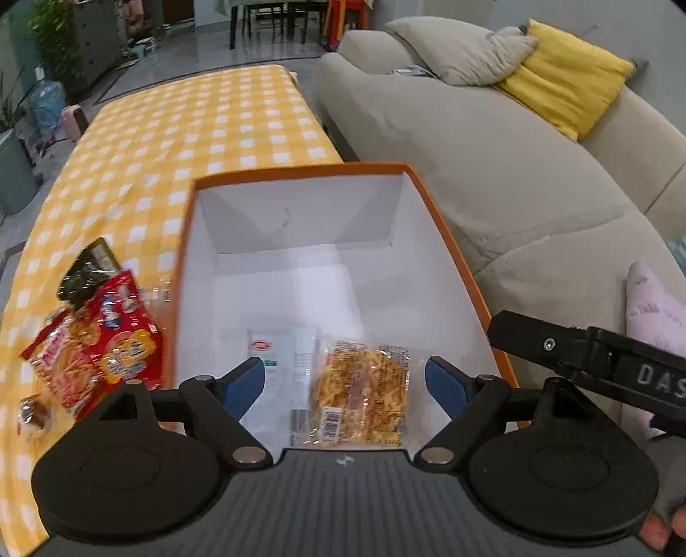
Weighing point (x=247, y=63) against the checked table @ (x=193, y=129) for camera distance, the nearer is the checked table @ (x=193, y=129).
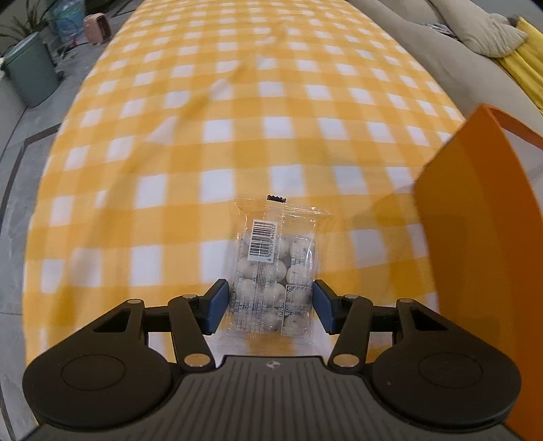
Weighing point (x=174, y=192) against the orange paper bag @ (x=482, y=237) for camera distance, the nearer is the orange paper bag @ (x=482, y=237).
